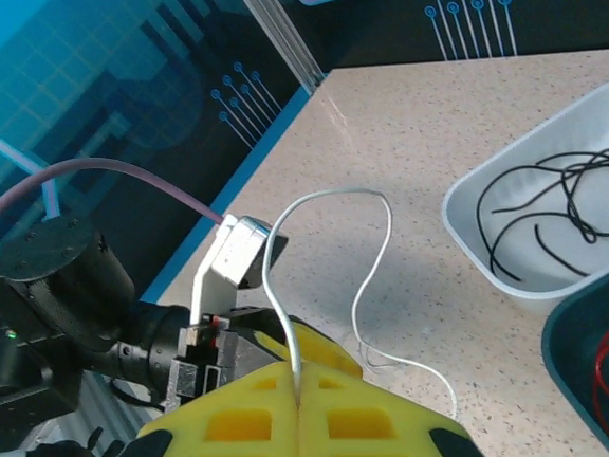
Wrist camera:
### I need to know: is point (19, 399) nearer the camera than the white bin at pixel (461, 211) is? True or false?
true

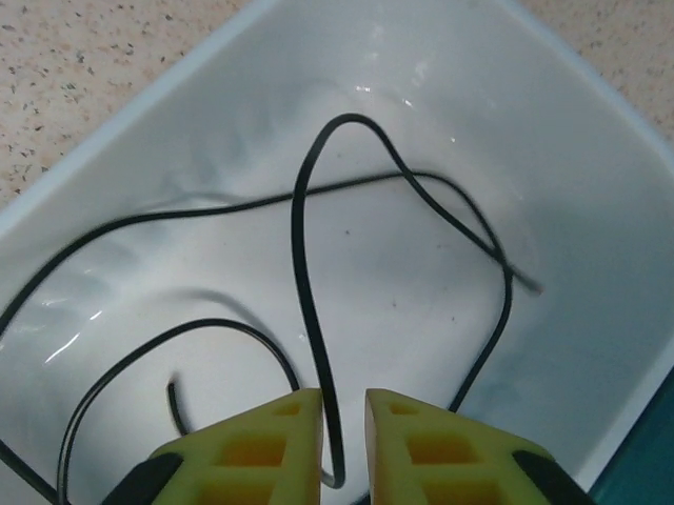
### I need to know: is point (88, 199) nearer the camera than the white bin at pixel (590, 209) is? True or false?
true

